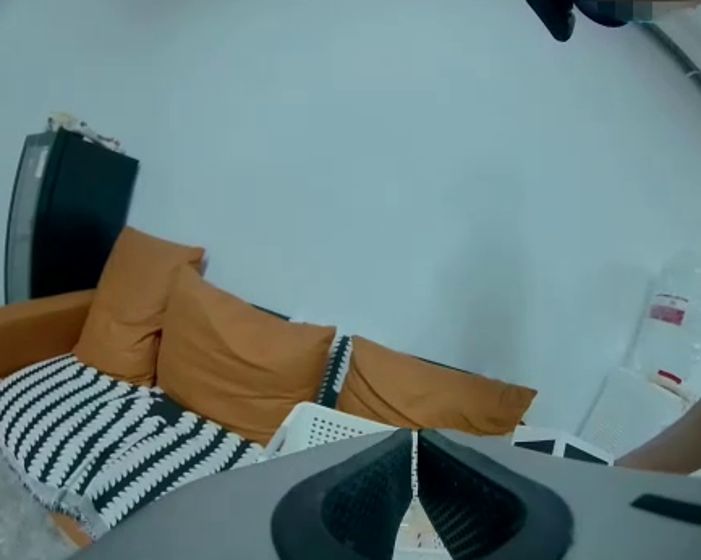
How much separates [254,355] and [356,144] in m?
0.608

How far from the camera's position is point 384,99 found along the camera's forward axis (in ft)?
2.113

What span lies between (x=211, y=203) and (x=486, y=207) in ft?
2.771

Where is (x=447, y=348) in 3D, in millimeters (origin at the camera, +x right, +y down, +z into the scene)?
(283, 204, 664)

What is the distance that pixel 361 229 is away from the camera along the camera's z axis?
68.6 cm

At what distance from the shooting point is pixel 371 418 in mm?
513

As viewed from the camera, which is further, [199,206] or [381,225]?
[199,206]

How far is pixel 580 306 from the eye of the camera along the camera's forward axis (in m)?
0.566

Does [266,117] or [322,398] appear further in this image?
[266,117]

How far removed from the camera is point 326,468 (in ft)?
0.223

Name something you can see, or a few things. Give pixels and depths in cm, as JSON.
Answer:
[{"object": "basket", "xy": [319, 421], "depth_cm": 44.5}]

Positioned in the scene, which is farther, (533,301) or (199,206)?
(199,206)

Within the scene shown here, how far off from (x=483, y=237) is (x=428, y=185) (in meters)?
0.214

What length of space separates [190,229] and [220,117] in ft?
1.234

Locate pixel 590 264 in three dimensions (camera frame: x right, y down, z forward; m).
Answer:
(0.753, -0.075, 0.551)

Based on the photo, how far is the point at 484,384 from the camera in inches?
20.60

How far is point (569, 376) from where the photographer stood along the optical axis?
1.910 ft

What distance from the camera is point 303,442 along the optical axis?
448 millimetres
